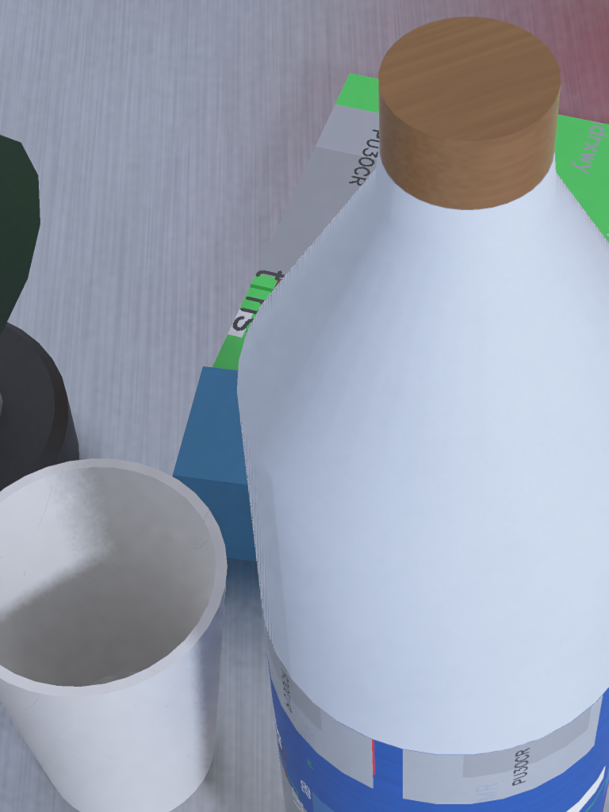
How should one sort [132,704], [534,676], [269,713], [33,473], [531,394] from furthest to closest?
[269,713] → [33,473] → [132,704] → [534,676] → [531,394]

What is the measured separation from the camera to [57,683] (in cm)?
57.4

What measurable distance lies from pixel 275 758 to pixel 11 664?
0.090 metres

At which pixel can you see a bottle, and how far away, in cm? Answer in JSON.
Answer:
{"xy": [440, 457], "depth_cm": 33.1}

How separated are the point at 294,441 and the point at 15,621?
8.60 inches

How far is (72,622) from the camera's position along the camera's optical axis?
56.4cm

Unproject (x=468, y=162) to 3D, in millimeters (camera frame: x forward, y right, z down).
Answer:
(299, 26, -39)

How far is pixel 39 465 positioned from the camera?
0.604m

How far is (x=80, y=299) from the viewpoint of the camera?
27.25 inches

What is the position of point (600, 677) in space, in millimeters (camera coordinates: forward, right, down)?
(399, 64, 59)

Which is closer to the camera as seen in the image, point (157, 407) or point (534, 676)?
point (534, 676)

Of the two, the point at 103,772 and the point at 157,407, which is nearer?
the point at 103,772

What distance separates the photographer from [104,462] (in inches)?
20.52

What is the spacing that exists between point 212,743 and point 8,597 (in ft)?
0.265

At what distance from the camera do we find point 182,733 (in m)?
0.523

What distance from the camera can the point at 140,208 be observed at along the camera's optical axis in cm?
72.0

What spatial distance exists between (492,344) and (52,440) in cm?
31.1

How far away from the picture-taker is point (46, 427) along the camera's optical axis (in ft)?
2.007
